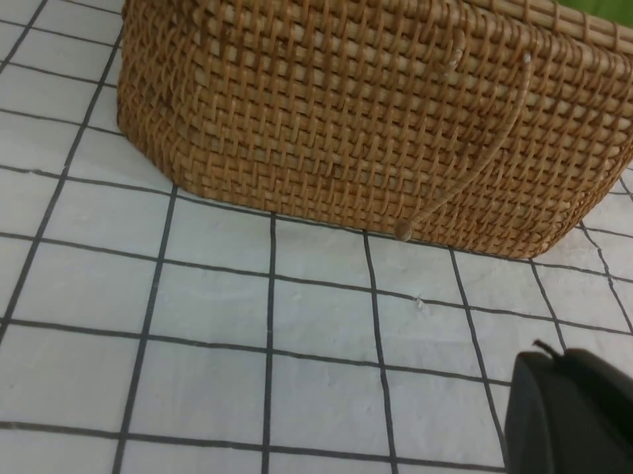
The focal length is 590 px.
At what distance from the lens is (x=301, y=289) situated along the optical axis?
0.878 feet

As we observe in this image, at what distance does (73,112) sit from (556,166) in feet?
0.776

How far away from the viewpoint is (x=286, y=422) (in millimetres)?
219

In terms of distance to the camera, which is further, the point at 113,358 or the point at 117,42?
the point at 117,42

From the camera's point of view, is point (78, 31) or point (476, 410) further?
point (78, 31)

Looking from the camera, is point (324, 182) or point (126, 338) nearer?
point (126, 338)

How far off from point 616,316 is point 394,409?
155mm

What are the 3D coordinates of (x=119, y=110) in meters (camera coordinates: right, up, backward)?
(-0.100, 0.064, -0.305)

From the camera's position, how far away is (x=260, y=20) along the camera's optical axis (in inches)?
8.62

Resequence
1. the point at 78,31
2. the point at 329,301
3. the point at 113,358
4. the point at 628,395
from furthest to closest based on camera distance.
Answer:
1. the point at 78,31
2. the point at 329,301
3. the point at 113,358
4. the point at 628,395

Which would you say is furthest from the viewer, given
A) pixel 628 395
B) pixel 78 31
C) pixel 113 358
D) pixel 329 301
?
pixel 78 31

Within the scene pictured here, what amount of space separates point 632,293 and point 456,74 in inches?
7.52

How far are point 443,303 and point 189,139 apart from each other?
0.465 feet

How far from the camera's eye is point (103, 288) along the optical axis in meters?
0.238

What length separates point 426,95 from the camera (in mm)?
237

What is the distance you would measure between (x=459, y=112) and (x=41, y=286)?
178 mm

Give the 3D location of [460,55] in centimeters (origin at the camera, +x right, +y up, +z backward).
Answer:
(5.4, 6.8, -22.3)

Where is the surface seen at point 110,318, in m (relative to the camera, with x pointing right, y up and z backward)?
(-0.079, -0.031, -0.229)

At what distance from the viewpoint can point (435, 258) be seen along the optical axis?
0.309 m

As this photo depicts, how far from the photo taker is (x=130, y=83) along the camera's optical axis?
0.939 ft

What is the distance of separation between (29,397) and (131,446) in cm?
3.8

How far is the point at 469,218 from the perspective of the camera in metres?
0.291

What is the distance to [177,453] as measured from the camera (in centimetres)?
20.0
